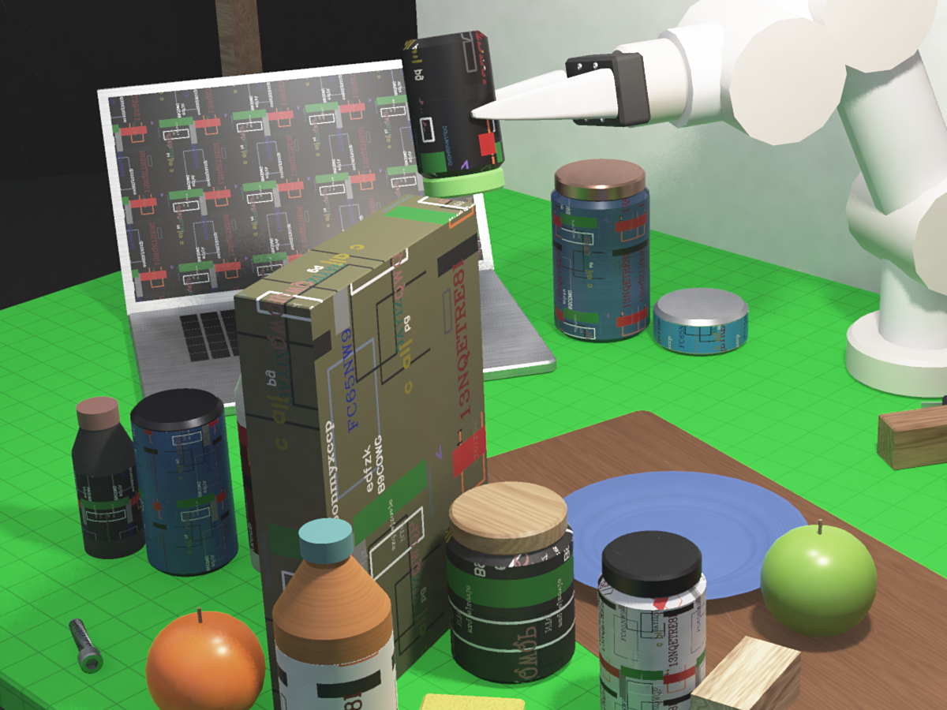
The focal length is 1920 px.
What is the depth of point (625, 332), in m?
1.725
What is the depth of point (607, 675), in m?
1.164
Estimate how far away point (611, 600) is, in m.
1.138
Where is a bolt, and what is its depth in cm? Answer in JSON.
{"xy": [85, 648], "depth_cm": 126.1}
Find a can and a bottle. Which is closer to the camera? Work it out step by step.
Can: at (701, 322), depth ~ 168.0 cm
Bottle: at (106, 481), depth ~ 137.7 cm
Comparison: 137.7 < 168.0
Answer: bottle
